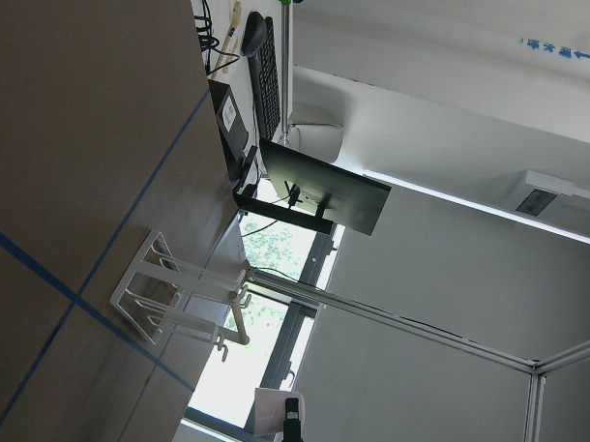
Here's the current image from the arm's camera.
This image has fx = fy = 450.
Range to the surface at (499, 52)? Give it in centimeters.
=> 225.2 centimeters.
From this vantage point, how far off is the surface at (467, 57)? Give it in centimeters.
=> I'd say 232.6 centimeters.
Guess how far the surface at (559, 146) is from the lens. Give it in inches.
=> Approximately 86.1 inches.
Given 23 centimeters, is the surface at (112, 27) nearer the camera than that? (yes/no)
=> No.
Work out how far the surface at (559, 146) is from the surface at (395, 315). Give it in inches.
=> Looks like 56.9 inches.
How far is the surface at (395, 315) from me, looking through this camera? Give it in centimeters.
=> 135.0 centimeters from the camera.
